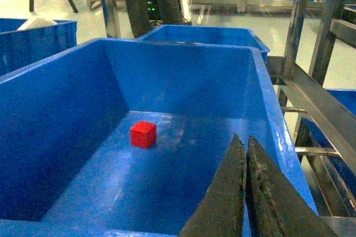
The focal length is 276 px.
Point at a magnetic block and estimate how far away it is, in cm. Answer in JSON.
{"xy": [144, 134], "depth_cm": 50.2}
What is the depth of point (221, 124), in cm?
61.2
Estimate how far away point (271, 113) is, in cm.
29.6
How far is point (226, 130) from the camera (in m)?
0.591
